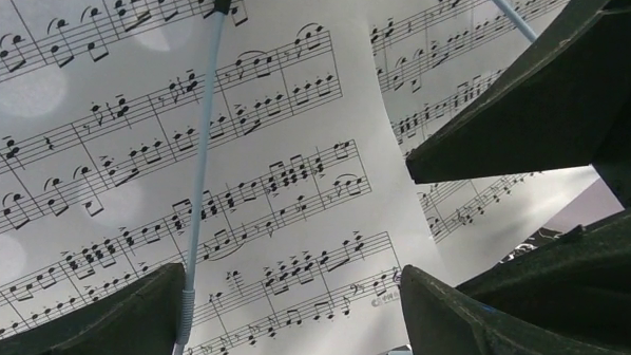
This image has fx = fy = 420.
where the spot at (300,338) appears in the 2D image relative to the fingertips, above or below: below
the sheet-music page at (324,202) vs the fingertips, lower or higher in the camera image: higher
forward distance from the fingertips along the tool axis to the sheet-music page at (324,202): 2.7 cm
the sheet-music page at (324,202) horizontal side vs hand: right
